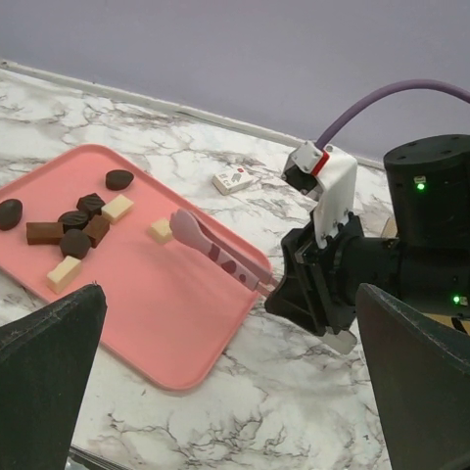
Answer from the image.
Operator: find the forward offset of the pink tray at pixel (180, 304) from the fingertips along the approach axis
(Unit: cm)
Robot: 16.8 cm
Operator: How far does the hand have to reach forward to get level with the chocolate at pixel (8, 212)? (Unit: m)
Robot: 0.230 m
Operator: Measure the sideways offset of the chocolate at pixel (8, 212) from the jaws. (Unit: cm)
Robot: left by 24.7 cm
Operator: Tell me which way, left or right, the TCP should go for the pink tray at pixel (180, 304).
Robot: left
